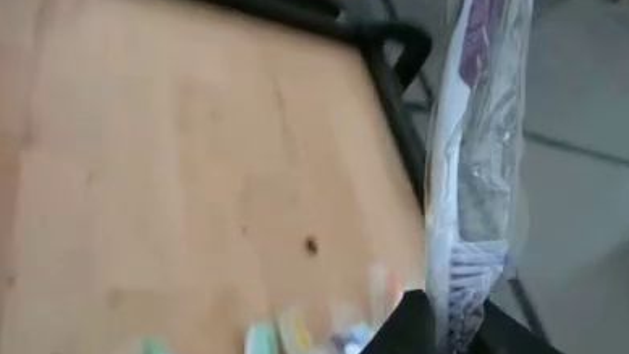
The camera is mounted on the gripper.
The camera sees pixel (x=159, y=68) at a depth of 44.6cm.
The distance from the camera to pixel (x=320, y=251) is 38.8cm.
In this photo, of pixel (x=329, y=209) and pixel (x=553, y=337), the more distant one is pixel (x=553, y=337).
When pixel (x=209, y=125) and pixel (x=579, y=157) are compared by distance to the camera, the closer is pixel (x=209, y=125).
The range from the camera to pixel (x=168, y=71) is 44.8cm.
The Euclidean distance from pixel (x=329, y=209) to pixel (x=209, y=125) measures 11.3cm.
